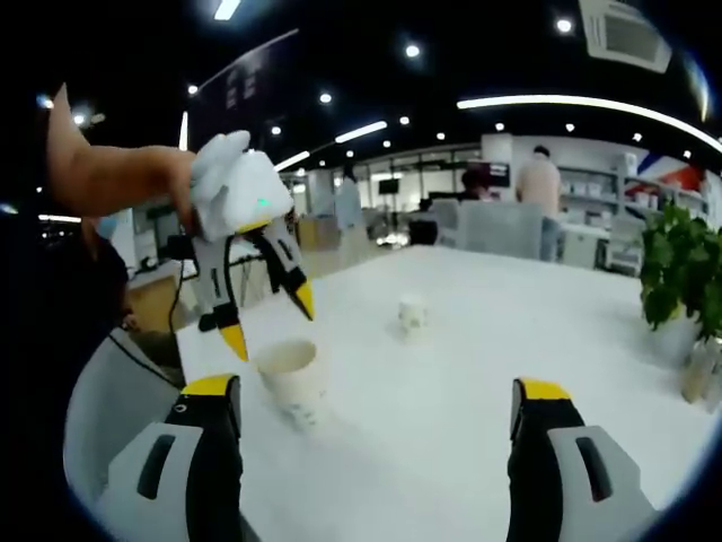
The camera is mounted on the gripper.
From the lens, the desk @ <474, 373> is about 33 cm away.
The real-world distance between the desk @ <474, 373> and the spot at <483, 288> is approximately 38 cm.
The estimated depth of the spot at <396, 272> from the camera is 87 cm.
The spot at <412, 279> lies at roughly 78 cm from the camera.
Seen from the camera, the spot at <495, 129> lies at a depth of 388 cm.
